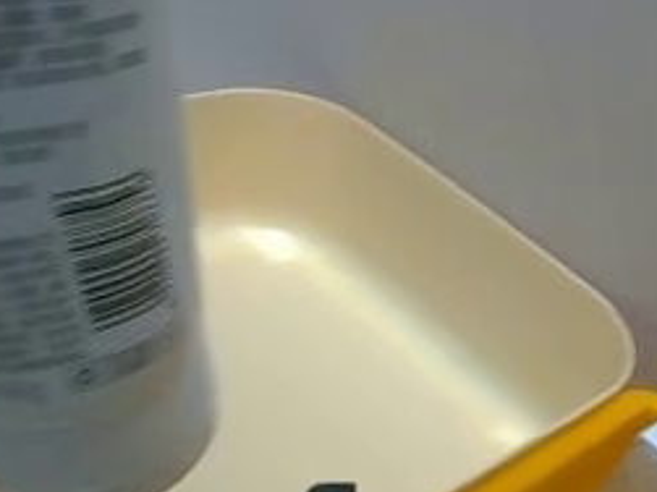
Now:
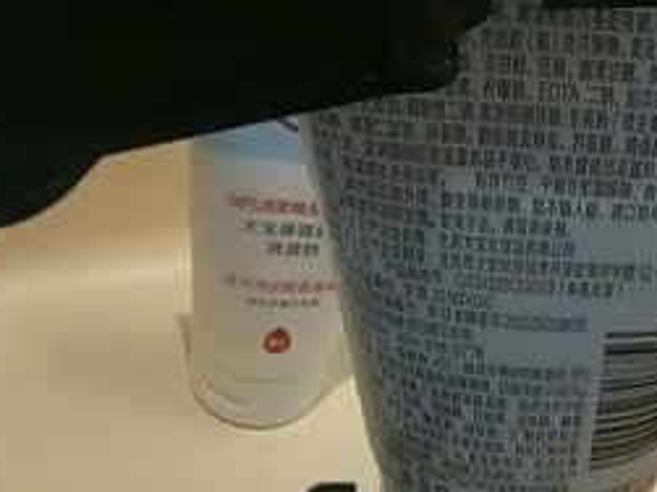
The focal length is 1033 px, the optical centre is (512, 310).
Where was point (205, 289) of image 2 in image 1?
out of view
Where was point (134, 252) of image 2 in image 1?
out of view
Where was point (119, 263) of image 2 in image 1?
out of view
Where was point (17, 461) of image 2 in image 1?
out of view
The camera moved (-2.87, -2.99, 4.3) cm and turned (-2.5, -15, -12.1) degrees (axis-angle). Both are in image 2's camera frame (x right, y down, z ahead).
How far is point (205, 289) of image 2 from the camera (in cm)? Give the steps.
In image 1: out of view, so can't triangulate
Depth by eye ≈ 32.4 cm
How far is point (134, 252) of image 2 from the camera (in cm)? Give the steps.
In image 1: out of view, so can't triangulate
Depth by eye ≈ 39.3 cm
